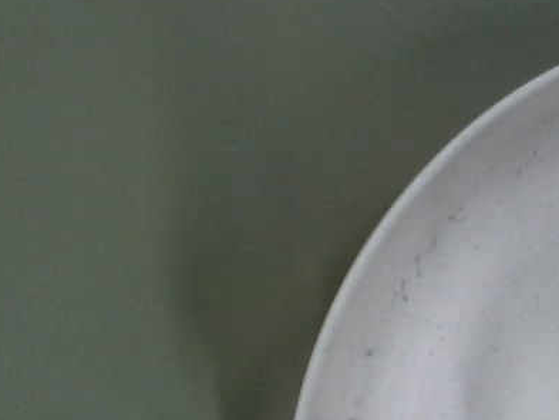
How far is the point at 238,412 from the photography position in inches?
6.80

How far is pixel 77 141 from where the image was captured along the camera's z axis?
162 millimetres

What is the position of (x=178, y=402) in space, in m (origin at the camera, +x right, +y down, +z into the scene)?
(-0.026, 0.049, 0.170)

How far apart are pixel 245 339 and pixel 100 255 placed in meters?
0.043

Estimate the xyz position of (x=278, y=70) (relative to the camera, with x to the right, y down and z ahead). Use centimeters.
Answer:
(0.0, -3.6, 17.0)

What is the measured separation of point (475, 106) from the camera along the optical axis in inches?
7.08

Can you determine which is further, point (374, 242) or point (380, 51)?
point (380, 51)

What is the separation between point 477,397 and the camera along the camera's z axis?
0.175 meters

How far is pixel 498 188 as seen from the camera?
6.78 inches

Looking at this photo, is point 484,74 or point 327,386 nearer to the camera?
point 327,386

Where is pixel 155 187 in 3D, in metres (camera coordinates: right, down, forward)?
(-0.031, -0.006, 0.166)

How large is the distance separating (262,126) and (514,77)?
0.233 feet

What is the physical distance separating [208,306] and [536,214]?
90 millimetres

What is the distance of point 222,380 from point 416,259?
5.9 cm

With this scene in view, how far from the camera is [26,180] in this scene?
161mm

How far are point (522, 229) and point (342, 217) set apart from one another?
4.8cm

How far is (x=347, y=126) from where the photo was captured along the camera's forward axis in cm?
17.4

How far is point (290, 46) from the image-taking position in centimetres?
17.0

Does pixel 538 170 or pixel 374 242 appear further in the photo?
pixel 538 170

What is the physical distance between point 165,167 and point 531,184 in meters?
0.096

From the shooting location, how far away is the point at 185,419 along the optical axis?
171 mm
